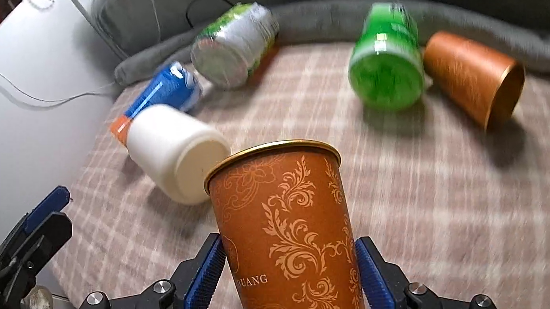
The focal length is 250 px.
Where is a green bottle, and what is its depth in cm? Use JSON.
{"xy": [385, 63], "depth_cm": 16.1}
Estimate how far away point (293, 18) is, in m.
0.268
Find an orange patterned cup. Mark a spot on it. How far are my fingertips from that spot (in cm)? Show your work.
Where the fingertips would meet: at (289, 244), depth ≈ 12.9 cm
Orange patterned cup: at (277, 197), depth ≈ 9.0 cm
Forward = object depth − fingertip depth = 9.0 − 12.9 = -3.9 cm
Right of the fingertips ≈ -0.5 cm
Down from the fingertips ≈ -2.9 cm
Distance = √(forward² + right² + down²) = √((-3.9)² + (-0.5)² + (-2.9)²) = 4.9 cm
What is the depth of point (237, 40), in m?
0.225
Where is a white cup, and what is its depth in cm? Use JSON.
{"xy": [176, 149], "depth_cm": 16.6}
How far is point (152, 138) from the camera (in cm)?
18.0
